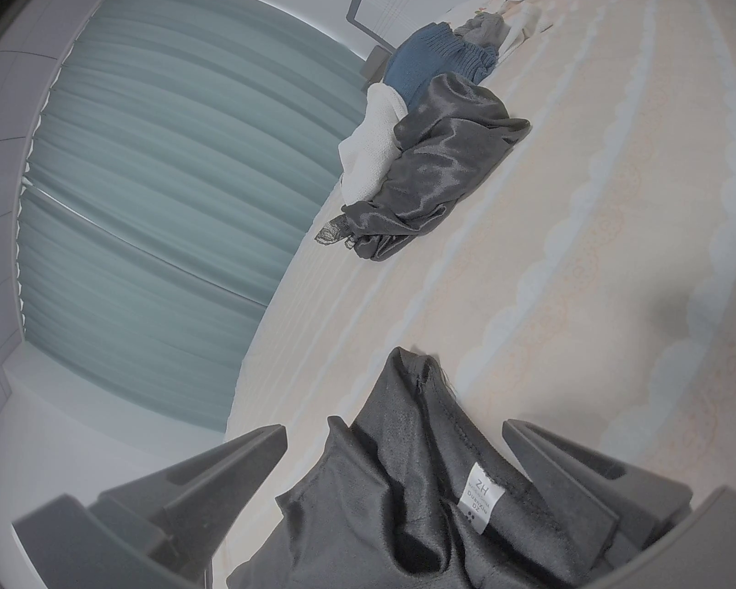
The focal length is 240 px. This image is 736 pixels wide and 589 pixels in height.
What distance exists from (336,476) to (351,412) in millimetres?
56

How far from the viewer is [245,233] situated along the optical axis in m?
1.408

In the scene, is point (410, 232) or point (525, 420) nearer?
point (525, 420)

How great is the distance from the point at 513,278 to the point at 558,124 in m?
0.136

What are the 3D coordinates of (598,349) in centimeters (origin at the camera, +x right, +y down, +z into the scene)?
(9.2, 2.1, 6.8)

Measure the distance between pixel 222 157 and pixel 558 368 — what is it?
1677mm

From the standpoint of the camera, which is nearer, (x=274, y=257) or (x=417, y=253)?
(x=417, y=253)

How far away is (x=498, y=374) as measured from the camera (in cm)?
10.3

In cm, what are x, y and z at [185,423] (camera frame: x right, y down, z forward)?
(-186.5, 125.2, 185.2)

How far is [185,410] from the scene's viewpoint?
180.3 centimetres

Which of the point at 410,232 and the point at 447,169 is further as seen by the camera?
the point at 410,232

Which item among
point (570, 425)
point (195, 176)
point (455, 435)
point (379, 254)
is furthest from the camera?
point (195, 176)

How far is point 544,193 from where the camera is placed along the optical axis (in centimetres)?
11.9

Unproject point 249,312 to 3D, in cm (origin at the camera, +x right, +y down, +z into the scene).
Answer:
(-85.6, 12.3, 162.9)

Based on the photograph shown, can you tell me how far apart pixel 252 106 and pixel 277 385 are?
151.0cm

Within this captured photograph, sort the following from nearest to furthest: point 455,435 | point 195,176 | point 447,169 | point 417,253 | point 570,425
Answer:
point 570,425
point 455,435
point 447,169
point 417,253
point 195,176

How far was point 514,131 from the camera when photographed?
15.0 cm

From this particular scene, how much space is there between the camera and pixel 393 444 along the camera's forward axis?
13.1 cm

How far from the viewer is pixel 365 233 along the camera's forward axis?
259 millimetres

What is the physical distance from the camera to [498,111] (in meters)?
0.155

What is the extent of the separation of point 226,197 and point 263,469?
1.608 metres

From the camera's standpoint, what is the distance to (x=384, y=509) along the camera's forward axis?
104mm

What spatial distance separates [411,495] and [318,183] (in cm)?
155.5
